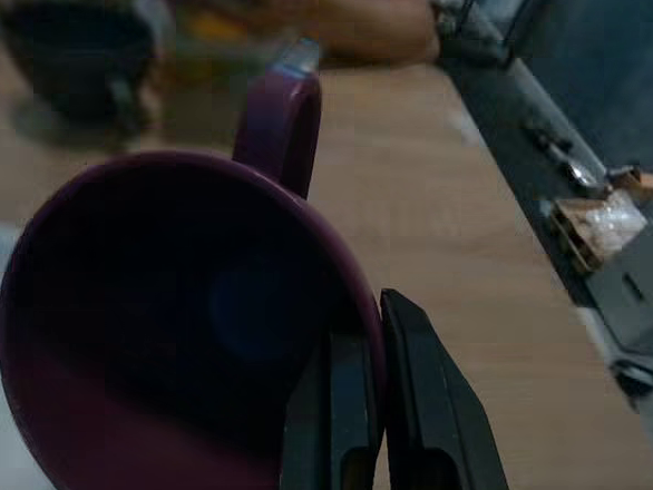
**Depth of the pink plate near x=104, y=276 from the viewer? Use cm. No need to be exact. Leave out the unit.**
no pink plate in view

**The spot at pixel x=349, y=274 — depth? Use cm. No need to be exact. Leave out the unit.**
8

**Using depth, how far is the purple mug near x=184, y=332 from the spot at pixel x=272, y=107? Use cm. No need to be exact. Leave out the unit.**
8

